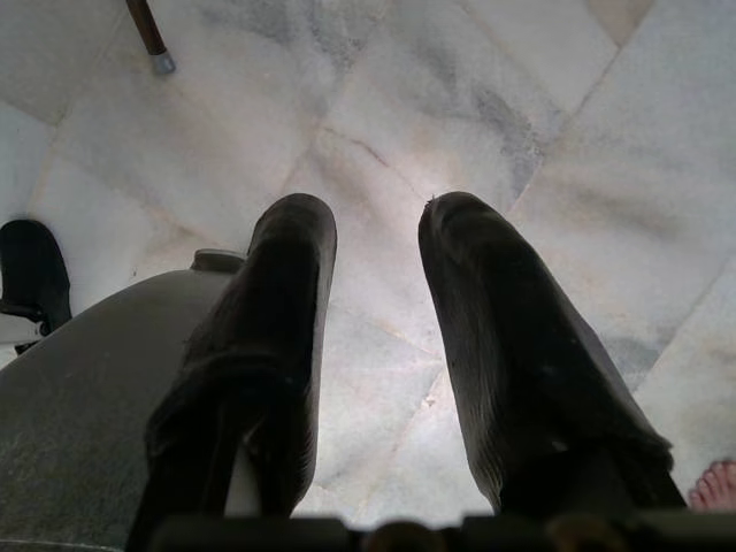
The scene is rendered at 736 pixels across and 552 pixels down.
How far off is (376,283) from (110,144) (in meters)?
0.39

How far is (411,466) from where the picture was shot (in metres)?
0.69

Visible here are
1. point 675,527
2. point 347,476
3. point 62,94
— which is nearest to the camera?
point 675,527

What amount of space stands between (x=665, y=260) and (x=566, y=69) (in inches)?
12.51

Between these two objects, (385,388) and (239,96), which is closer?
(239,96)

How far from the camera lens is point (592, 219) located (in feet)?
2.20

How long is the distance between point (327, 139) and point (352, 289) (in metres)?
0.20

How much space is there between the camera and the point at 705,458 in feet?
2.44

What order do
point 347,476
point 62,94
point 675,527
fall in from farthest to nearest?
point 347,476 → point 62,94 → point 675,527

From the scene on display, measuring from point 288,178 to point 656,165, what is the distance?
52.7cm

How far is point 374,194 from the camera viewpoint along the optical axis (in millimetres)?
632

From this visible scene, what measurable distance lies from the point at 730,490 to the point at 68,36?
44.78 inches

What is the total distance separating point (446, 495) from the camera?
696mm

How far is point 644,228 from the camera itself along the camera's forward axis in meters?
0.68

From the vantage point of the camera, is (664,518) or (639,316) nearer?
(664,518)

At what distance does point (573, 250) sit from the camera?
675 millimetres

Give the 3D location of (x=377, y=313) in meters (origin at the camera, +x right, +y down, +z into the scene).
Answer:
(0.018, 0.062, 0.653)

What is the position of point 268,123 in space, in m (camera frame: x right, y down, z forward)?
(-0.125, -0.190, 0.608)

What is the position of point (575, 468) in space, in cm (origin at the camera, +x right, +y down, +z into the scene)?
(3.6, 3.4, 7.9)

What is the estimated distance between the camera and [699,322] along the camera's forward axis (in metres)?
0.71

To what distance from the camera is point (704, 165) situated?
67.6 cm

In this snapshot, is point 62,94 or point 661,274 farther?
point 661,274

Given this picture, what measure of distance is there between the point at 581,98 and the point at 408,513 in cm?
65.2
